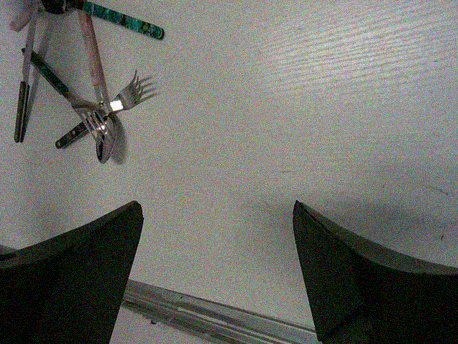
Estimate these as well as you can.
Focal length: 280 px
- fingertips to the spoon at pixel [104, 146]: 9.6 in.
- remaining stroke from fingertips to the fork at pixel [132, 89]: 7.9 in.
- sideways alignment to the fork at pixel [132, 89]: 4.2 in left.
